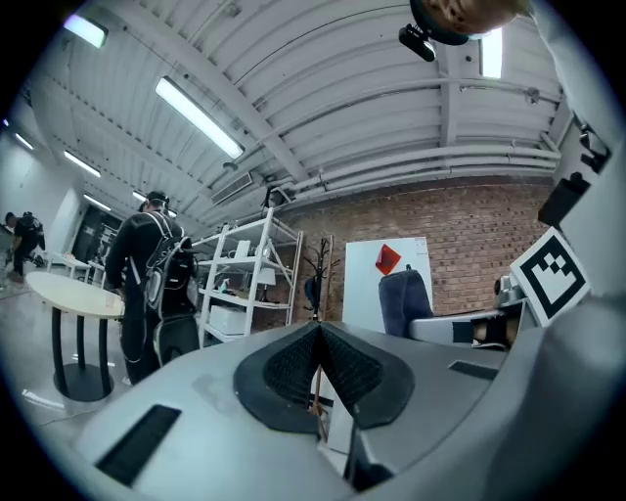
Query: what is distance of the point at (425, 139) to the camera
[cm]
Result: Depth: 129.3 cm.
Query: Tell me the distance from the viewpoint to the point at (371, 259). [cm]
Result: About 89.8 cm from the camera.
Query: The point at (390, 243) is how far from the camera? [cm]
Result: Its depth is about 87.4 cm.
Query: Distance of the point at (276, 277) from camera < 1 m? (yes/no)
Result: no
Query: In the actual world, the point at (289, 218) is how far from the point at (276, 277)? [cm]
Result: About 95.6 cm.
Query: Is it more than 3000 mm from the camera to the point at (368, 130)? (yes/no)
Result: no
